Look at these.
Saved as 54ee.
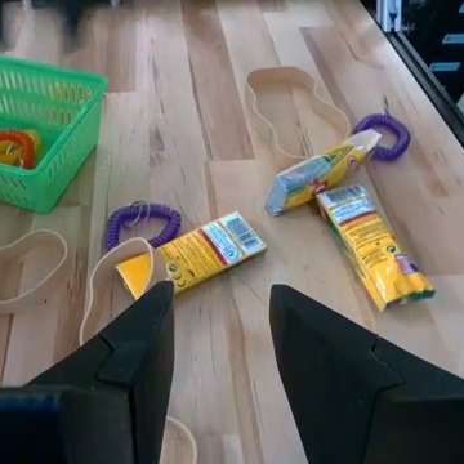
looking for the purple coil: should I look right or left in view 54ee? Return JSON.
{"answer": "left"}
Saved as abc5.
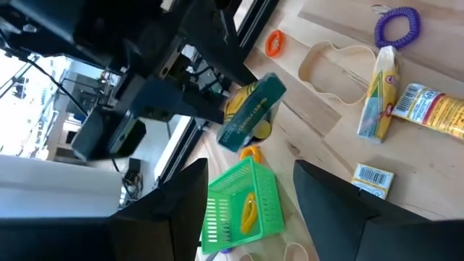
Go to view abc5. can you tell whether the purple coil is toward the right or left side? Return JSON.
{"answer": "right"}
